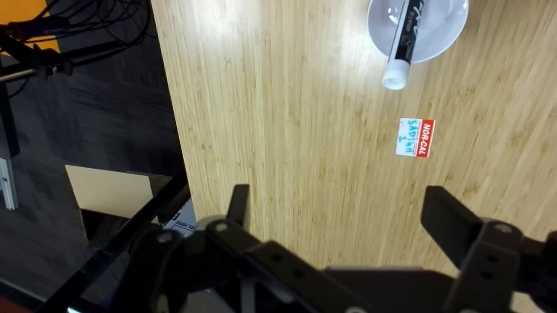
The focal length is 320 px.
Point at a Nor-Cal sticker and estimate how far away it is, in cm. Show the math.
Position in the image: (414, 136)
Endpoints: (412, 156), (417, 118)
Apparent size = √((417 − 412)² + (156 − 118)²) = 38 px
True size ≈ 4.9 cm
Distance = focal length × true size / apparent size = 320 × 4.9 / 38 = 41.3 cm
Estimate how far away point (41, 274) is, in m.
2.813
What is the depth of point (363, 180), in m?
0.439
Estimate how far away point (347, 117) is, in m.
0.398
